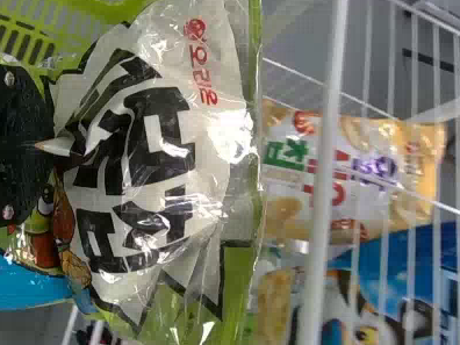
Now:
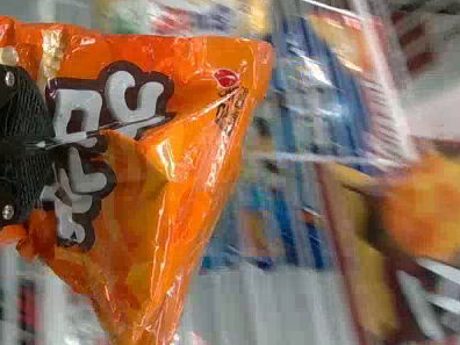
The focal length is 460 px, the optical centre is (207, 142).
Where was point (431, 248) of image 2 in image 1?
out of view
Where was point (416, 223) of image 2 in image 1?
out of view
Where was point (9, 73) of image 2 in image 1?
on the gripper
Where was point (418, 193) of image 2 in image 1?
out of view
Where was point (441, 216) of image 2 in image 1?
out of view
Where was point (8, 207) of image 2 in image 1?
on the gripper
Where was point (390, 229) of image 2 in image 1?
out of view
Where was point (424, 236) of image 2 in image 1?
out of view
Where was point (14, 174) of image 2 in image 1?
on the gripper
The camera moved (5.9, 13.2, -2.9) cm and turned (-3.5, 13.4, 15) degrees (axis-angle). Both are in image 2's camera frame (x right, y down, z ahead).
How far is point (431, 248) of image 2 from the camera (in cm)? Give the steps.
Same point in image 1: out of view, so can't triangulate
Depth ~ 28.7 cm
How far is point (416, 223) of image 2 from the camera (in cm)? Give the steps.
Same point in image 1: out of view, so can't triangulate
Depth ~ 29.5 cm
